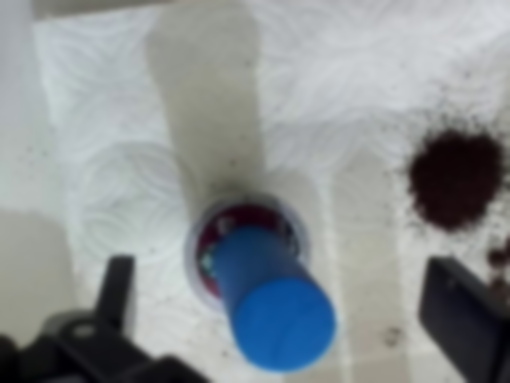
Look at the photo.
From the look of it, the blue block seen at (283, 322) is 156 millimetres from the camera.
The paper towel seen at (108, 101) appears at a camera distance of 237 millimetres.
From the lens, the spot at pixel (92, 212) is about 242 millimetres away.
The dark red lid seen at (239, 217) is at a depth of 211 millimetres.
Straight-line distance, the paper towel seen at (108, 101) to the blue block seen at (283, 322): 131 millimetres.
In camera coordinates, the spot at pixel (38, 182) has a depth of 239 millimetres.
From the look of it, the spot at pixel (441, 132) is 268 millimetres from the camera.
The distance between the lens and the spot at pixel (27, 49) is 230 millimetres.
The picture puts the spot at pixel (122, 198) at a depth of 244 millimetres.
